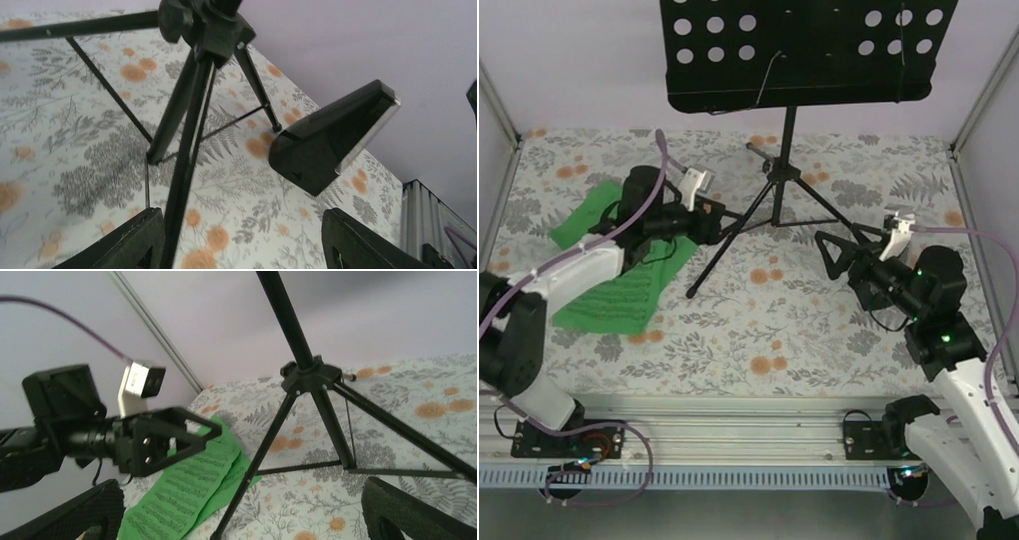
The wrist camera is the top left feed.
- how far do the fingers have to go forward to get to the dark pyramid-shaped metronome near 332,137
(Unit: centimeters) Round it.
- Approximately 25 centimeters
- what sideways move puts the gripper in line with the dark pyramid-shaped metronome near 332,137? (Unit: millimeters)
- 130 millimeters to the right
